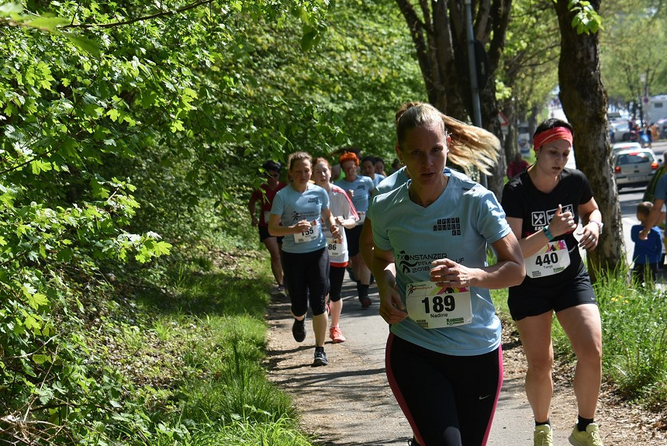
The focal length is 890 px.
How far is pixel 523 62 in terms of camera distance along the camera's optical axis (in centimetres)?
3881

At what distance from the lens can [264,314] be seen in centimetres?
1248

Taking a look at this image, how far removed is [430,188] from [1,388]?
103 inches

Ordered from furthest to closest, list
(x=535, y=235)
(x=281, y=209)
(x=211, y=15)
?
(x=281, y=209) → (x=211, y=15) → (x=535, y=235)

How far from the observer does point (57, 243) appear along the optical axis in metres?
5.06

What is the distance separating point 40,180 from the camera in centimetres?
544

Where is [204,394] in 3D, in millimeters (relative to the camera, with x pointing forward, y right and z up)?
(6823, -986, -1309)

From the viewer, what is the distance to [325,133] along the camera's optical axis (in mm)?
7336

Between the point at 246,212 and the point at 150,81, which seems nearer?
the point at 150,81

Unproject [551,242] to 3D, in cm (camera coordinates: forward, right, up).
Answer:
(538, 131, -12)

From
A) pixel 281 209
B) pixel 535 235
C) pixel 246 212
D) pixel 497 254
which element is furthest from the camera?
pixel 246 212

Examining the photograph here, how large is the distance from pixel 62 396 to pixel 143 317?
4.98 meters

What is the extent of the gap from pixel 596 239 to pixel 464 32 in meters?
8.13

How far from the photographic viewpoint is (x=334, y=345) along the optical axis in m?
10.2

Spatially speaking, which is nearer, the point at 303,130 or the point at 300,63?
the point at 303,130

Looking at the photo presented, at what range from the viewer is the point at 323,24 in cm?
893

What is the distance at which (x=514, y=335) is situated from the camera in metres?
9.43

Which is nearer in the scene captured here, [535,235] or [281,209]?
[535,235]

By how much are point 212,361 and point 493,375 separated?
491 cm

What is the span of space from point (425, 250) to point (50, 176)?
3641 millimetres

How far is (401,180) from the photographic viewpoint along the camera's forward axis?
16.6 ft

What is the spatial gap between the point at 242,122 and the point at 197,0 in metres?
1.14

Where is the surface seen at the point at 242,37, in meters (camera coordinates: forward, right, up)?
(8.80, -0.90, 1.83)
